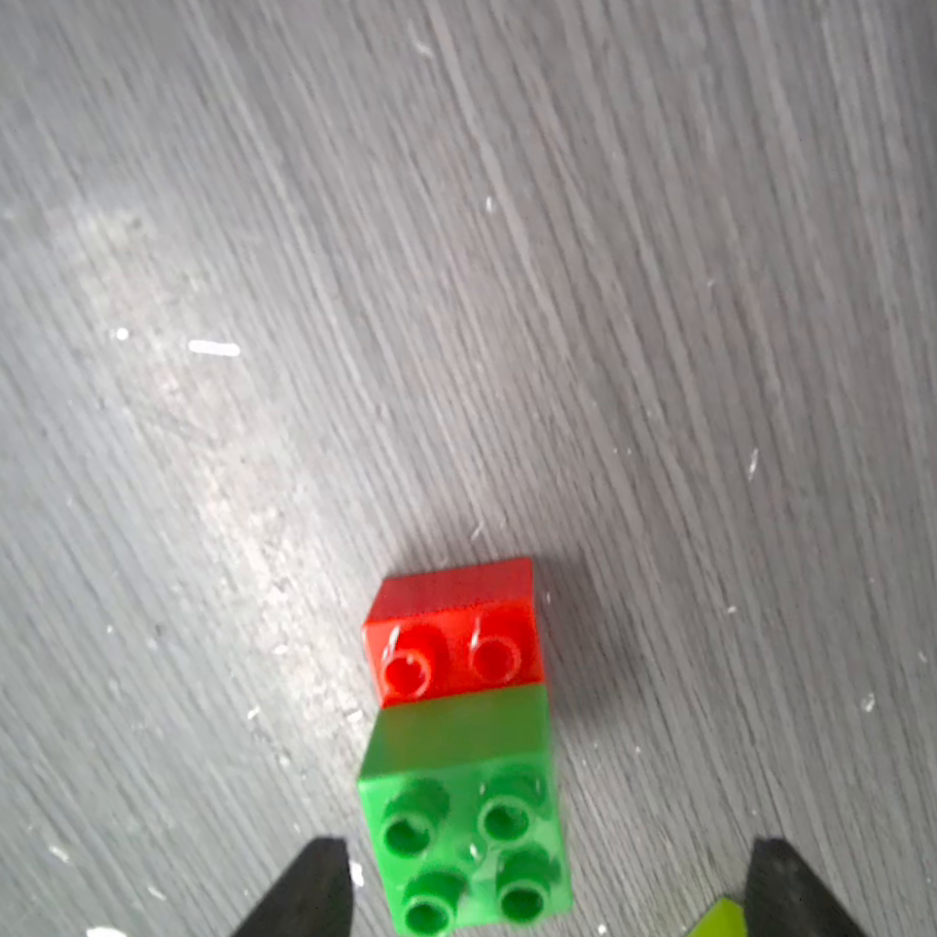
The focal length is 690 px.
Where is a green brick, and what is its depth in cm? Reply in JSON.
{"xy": [461, 799], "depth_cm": 11.2}
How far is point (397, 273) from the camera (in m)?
0.127
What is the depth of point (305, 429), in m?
0.134
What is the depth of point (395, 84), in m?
0.119
